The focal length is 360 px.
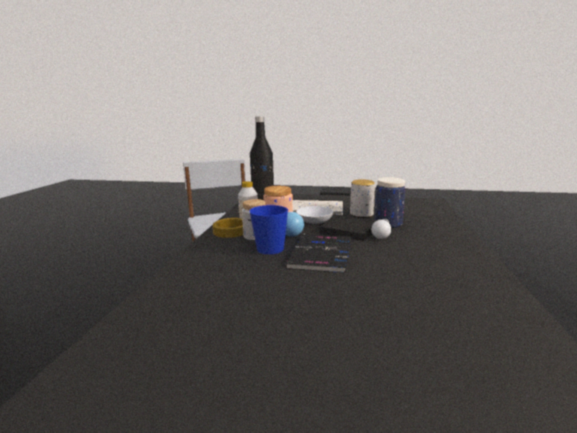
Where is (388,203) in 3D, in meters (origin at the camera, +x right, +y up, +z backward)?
(0.283, 0.038, -1.003)

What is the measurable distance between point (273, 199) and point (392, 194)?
0.332 m

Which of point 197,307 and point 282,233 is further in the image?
point 282,233

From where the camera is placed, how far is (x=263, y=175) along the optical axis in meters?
1.187

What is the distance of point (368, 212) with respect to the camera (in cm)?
112.2

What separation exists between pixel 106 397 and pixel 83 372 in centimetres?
6.9

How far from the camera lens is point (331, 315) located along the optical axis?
24.21 inches

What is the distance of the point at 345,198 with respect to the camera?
4.480 feet

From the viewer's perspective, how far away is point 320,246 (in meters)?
0.883

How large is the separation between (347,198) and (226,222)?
509 mm

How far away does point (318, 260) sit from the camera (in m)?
0.802

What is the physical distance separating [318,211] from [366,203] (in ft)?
0.501

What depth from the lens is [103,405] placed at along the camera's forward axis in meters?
0.457

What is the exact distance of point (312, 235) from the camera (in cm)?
95.3

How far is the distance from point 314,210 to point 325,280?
1.416 ft

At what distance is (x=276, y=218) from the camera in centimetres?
83.7

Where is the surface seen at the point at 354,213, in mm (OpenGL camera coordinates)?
(209, 10, -1134)

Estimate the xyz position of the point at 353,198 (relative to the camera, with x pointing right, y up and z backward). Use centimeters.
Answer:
(20.5, 5.8, -112.5)

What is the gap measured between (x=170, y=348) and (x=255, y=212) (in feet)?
1.349
